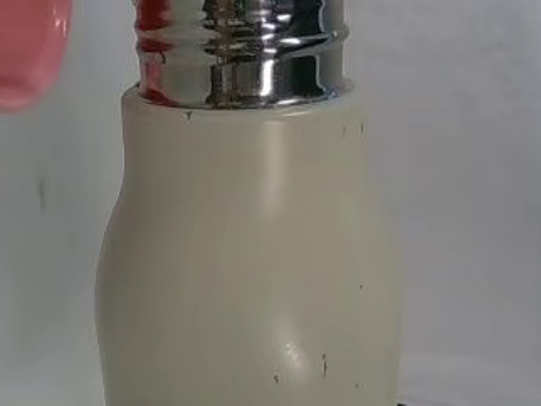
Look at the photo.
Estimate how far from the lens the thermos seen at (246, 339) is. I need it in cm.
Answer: 12.0cm
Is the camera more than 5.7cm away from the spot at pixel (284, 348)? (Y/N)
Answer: Y
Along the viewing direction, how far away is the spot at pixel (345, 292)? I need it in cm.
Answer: 12.5cm
